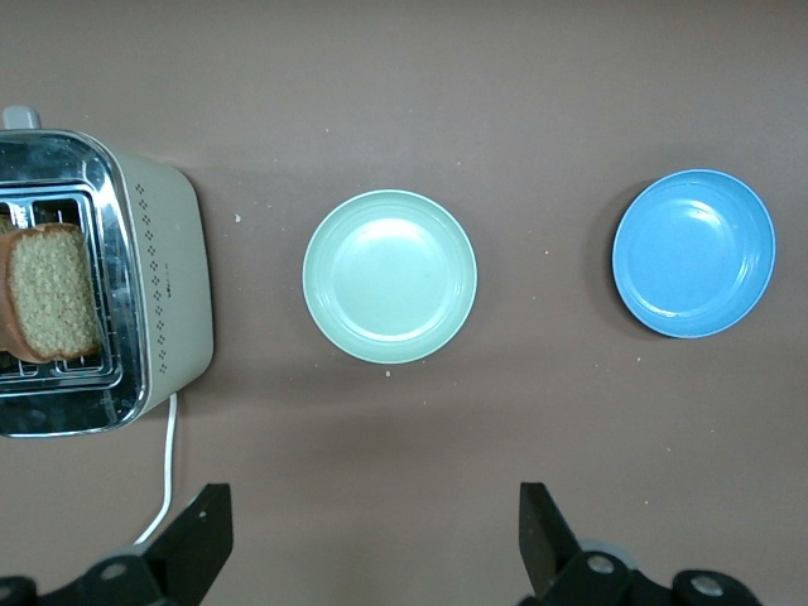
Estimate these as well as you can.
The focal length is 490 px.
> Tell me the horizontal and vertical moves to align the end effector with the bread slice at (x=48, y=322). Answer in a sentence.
That's 0.264 m left and 0.033 m up.
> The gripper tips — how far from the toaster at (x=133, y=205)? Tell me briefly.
roughly 0.354 m
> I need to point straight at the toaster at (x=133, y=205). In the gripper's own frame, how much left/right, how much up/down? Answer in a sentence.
Move the gripper 0.218 m left and 0.126 m up.
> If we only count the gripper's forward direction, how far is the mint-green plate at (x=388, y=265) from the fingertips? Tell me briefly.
0.419 m or so.
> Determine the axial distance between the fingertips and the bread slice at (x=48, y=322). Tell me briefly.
Roughly 0.208 m.
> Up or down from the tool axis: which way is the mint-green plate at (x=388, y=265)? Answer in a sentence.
It's up.
